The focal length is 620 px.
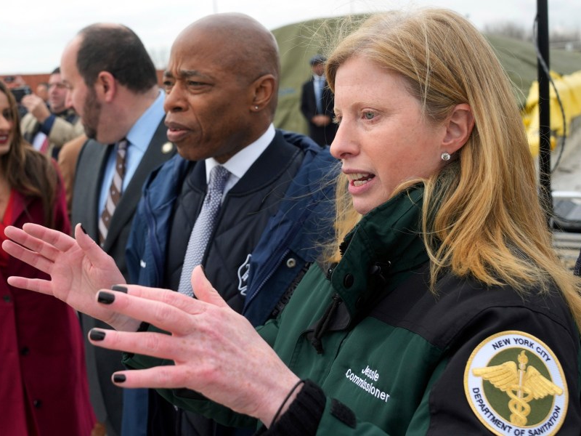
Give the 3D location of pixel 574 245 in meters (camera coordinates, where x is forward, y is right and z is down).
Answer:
(4.36, 2.01, 0.20)

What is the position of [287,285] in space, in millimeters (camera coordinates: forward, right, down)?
(2137, -11, 233)

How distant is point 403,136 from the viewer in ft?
4.78

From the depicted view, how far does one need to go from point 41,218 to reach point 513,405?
271 cm

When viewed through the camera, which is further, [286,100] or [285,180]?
[286,100]

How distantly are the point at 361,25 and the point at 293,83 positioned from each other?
11037 mm

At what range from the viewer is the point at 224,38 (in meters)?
2.40

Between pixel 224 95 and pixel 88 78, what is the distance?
1.48m

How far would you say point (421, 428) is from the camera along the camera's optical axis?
113 cm

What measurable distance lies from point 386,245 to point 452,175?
0.80ft

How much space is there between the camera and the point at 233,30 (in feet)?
7.96

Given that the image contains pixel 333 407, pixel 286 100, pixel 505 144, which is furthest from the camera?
pixel 286 100

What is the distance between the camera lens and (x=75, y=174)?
3.73 metres

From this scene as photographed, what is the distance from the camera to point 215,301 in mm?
1204

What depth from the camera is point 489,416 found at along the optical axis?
1.08 meters

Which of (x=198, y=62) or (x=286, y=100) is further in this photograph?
(x=286, y=100)

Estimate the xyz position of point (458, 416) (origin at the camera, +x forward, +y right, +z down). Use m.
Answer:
(1.09, 0.30, 0.35)

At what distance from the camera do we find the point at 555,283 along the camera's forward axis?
1303mm

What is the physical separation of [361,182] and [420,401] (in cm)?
57

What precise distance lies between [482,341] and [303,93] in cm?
954

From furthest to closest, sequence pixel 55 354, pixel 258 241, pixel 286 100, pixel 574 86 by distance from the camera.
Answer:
pixel 574 86 → pixel 286 100 → pixel 55 354 → pixel 258 241

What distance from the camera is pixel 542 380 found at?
111 cm

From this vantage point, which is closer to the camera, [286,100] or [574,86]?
[286,100]
